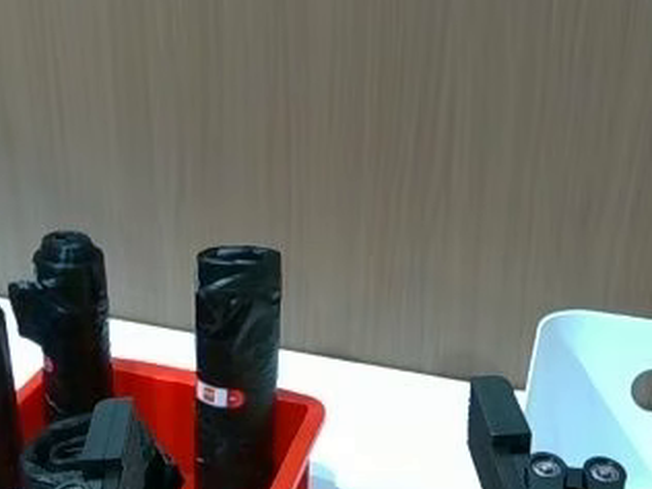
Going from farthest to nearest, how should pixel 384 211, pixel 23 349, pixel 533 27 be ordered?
pixel 23 349
pixel 384 211
pixel 533 27

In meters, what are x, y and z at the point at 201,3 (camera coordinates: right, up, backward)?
(-0.091, 0.176, -0.575)

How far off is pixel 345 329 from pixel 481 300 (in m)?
0.11

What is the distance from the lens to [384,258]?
0.62 meters

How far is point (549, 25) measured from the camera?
20.54 inches

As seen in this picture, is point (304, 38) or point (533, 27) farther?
point (304, 38)

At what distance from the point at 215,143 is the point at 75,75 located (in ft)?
0.42

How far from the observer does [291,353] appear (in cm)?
67.0

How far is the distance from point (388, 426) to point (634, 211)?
0.22 meters

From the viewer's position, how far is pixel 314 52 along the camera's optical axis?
0.57 meters

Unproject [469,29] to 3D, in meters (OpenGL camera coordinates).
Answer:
(0.096, 0.143, -0.535)

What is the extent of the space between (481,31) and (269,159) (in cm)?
18.2

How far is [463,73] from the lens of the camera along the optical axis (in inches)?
21.57

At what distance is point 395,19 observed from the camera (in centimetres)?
54.5

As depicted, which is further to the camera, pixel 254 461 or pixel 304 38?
pixel 304 38

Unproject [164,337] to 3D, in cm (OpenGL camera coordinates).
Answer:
(-13.6, -7.7, -68.5)

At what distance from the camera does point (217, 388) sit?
43.9 centimetres

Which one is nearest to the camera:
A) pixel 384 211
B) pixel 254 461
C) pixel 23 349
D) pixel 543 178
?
pixel 254 461

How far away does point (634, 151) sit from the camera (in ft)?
1.77

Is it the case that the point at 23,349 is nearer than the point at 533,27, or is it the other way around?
the point at 533,27

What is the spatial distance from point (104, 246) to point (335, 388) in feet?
0.74

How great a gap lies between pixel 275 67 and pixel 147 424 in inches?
10.22

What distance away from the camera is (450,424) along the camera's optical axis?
1.936ft
